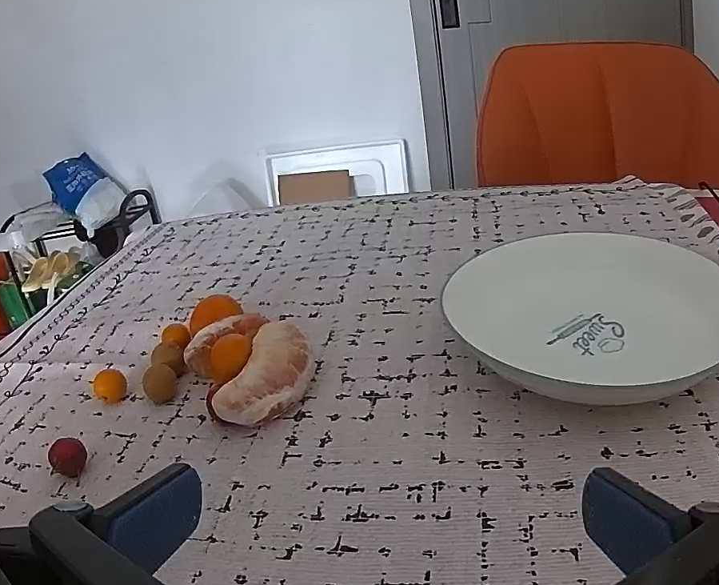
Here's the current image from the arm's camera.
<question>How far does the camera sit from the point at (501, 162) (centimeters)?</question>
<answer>Estimated at 84.3 centimeters.</answer>
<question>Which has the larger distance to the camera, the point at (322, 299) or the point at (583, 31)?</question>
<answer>My answer is the point at (583, 31).</answer>
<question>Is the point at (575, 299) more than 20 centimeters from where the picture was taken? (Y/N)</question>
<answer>Y</answer>
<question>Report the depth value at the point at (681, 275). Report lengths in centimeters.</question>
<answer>Looks like 38.8 centimeters.</answer>
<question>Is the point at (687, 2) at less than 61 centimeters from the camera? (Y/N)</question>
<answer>N</answer>
